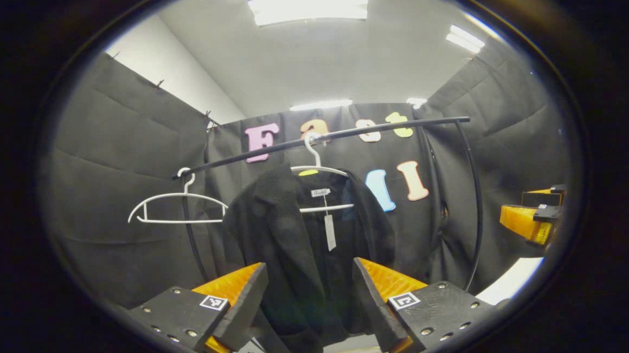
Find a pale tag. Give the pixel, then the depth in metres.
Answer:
[331, 230], 0.402 metres

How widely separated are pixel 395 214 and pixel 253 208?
96.3 cm

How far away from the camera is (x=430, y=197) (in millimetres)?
960

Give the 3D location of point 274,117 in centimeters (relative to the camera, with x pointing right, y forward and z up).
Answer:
(-34.4, 141.0, 58.5)

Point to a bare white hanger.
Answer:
[177,206]

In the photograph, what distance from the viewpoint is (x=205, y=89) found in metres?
1.888

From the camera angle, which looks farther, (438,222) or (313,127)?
(313,127)

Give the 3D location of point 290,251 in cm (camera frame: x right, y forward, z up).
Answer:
(-3.6, 25.1, -13.6)

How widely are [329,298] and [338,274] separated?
0.099 metres

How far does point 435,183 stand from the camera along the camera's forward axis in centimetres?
93.9

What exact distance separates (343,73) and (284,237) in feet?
9.413

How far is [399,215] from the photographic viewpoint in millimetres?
979

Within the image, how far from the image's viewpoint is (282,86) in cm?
261.3

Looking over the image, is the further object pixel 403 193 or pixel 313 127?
pixel 313 127

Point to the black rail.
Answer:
(340, 133)

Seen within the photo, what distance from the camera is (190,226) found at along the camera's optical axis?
0.452 m

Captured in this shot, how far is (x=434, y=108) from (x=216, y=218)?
1.989m

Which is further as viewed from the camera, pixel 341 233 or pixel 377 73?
pixel 377 73

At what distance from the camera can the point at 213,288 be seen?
0.083 metres

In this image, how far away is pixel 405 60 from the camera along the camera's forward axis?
174.5 centimetres

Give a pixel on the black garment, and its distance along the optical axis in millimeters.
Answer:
(308, 239), 277 millimeters
